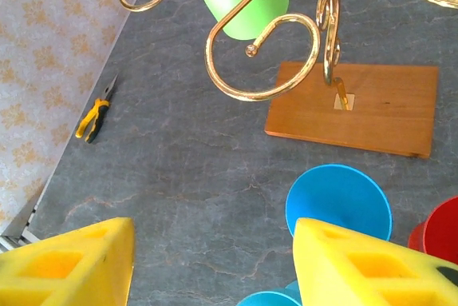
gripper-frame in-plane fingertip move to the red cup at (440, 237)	Right: 19 centimeters / down: 13 centimeters.
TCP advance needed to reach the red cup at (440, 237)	12 centimeters.
